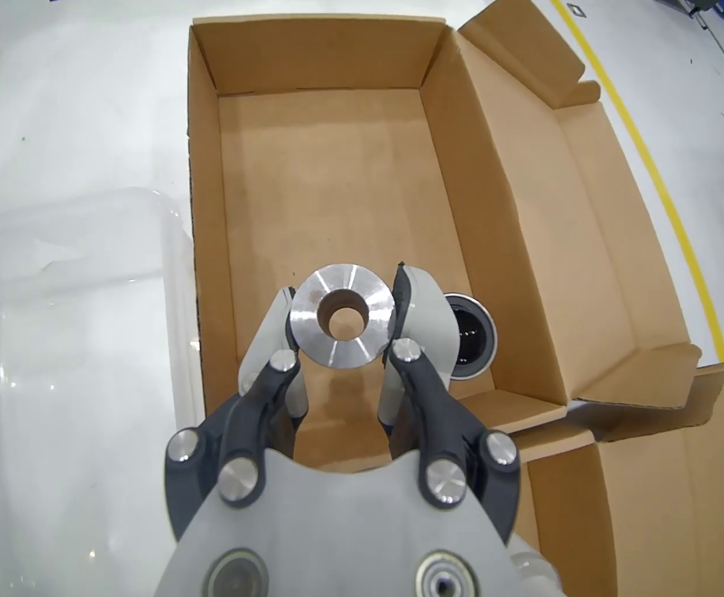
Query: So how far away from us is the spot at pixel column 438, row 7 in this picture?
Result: ~31.4 centimeters
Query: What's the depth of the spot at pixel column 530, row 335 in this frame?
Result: ~19.4 centimeters
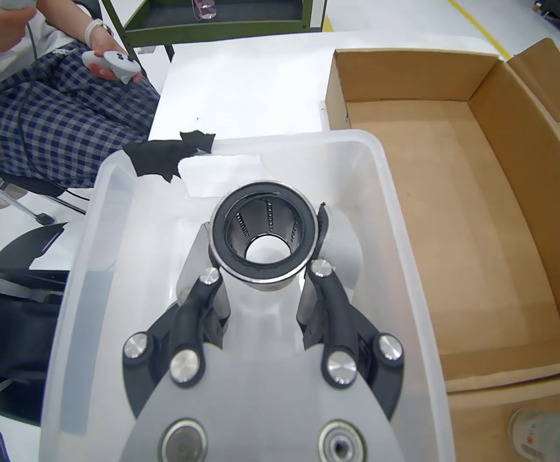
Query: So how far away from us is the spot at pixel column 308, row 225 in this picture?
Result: ~10.3 centimeters
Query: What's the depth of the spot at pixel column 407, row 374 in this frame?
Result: ~10.0 centimeters
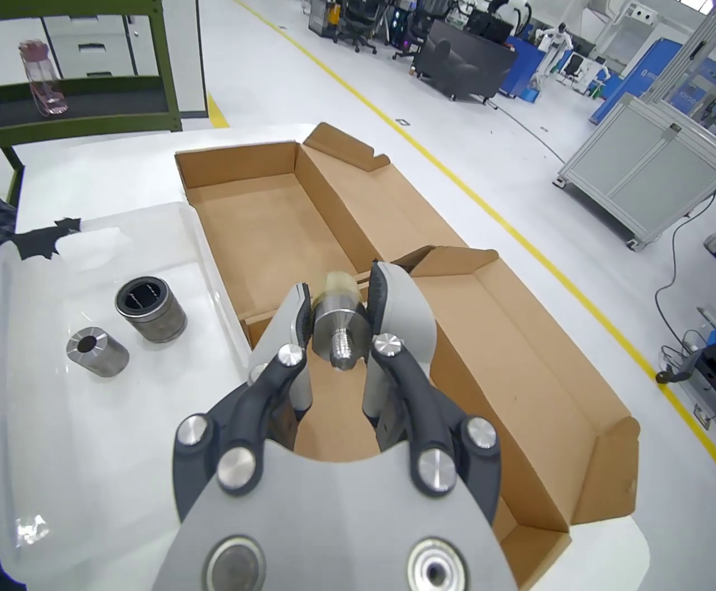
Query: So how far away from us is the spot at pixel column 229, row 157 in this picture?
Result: ~46.1 centimeters
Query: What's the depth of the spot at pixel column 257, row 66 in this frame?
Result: ~241.2 centimeters
